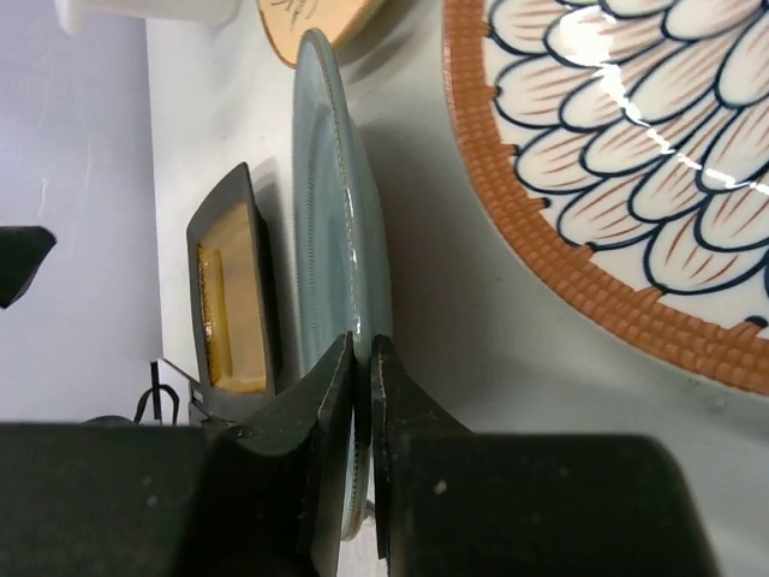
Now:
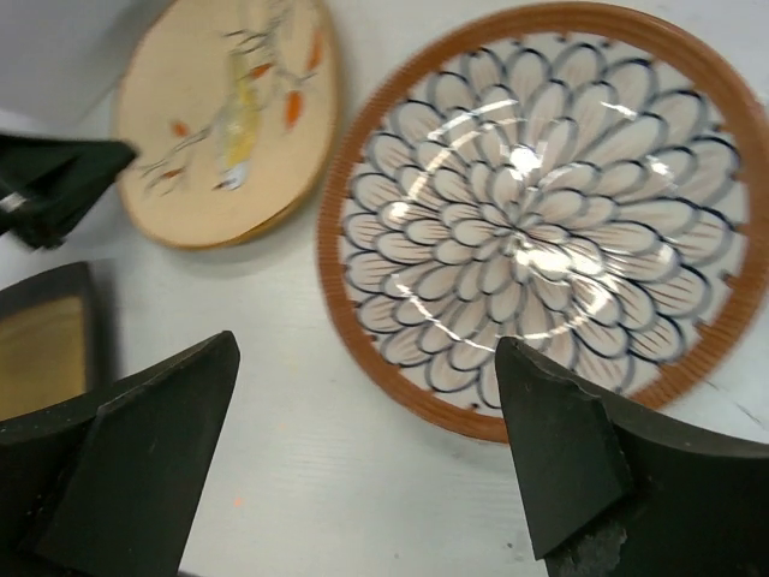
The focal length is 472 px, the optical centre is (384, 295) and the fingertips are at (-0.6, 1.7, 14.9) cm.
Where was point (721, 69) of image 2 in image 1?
out of view
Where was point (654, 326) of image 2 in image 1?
out of view
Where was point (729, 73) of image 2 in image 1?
out of view
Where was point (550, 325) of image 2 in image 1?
out of view
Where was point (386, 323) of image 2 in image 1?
[568, 177]
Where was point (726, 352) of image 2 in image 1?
out of view
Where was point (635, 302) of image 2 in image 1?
out of view
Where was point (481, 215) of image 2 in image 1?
out of view
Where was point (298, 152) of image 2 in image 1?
out of view
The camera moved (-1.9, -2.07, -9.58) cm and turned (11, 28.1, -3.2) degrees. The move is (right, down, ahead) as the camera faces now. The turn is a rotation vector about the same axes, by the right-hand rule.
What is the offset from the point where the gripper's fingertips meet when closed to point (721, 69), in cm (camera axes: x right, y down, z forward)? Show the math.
Match in image 1: out of view, so can't triangulate
Estimated depth ≈ 18.2 cm
Right of the camera ≈ 13.2 cm
Down from the camera ≈ -8.9 cm
From the fingertips = (right, down, depth) − fingertips = (13.2, -8.9, 18.2) − (-0.6, 1.7, 14.9) = (13.8, -10.6, 3.3) cm
Between the fingers? no
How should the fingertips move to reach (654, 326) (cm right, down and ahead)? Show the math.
Match in image 1: out of view, so can't triangulate
Estimated depth ≈ 19.9 cm
Right of the camera = (x − centre x) × depth / focal length = (654 − 384) × 19.9 / 472 = 11.4 cm
Down from the camera = (y − centre y) × depth / focal length = (326 − 295) × 19.9 / 472 = 1.3 cm
From the fingertips = (right, down, depth) − fingertips = (11.4, 1.3, 19.9) − (-0.6, 1.7, 14.9) = (12.0, -0.4, 5.0) cm
Between the fingers? no
